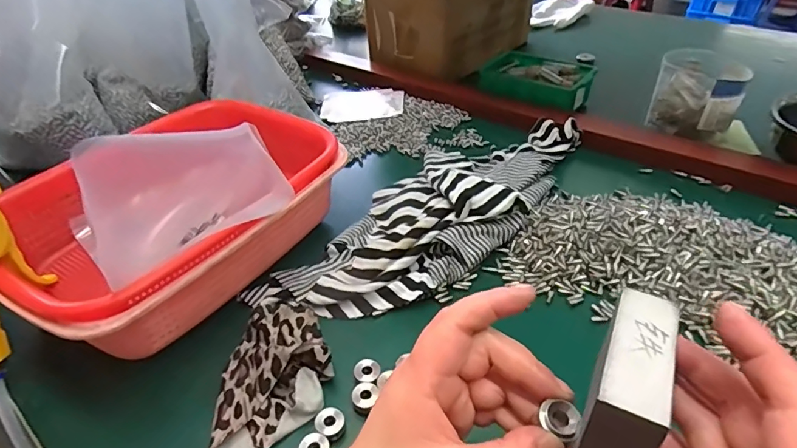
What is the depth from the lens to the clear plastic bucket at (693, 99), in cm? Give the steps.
Edges: (656, 80), (741, 104)
Actual span across the line of sight: about 11.2 cm
Apparent span = sqrt((741 - 656)^2 + (104 - 80)^2) = 88 px
Focal length: about 470 px
Depth = focal length * actual span / apparent span = 470 * 11.2 / 88 = 59.8 cm
